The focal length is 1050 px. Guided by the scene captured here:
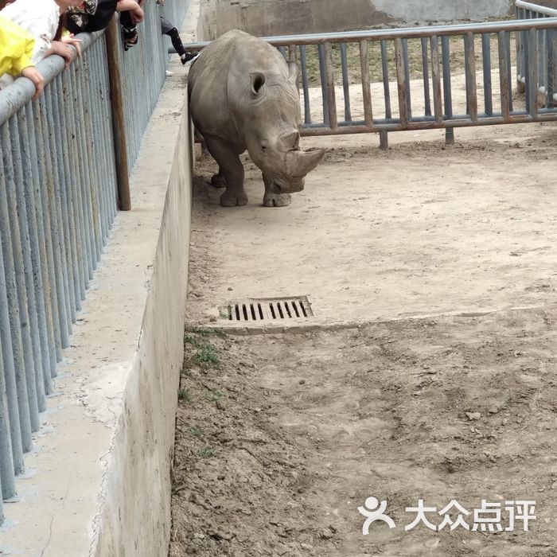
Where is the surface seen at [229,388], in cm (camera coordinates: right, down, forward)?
(-24, 54, 516)

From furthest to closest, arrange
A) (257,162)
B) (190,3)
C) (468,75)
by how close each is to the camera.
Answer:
1. (190,3)
2. (468,75)
3. (257,162)

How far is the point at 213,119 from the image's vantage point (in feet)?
28.7

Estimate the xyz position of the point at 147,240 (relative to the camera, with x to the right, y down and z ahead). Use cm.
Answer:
(-54, -16, 433)

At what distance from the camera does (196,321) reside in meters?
6.11

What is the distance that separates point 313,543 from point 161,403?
75 centimetres

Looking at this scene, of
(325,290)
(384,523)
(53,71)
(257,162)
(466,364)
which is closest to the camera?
(53,71)

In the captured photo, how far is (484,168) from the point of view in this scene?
998 centimetres

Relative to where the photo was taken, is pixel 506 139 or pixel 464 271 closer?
pixel 464 271

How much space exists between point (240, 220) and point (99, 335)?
17.6 feet

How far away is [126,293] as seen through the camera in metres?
3.67

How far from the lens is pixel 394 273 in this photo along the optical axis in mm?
6855

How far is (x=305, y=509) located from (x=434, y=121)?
23.9 feet

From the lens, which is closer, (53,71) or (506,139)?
(53,71)

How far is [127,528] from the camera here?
2.62 metres

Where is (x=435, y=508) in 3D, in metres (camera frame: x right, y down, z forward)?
(0.59, 0.87, 3.98)

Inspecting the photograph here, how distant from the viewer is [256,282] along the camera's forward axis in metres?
6.94

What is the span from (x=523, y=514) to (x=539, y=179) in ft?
19.6

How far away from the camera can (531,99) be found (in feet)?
34.9

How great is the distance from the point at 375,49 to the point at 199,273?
473 inches

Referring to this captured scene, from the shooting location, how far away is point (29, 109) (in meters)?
2.98

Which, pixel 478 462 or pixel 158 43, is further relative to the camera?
pixel 158 43

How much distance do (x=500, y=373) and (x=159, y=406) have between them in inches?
77.2
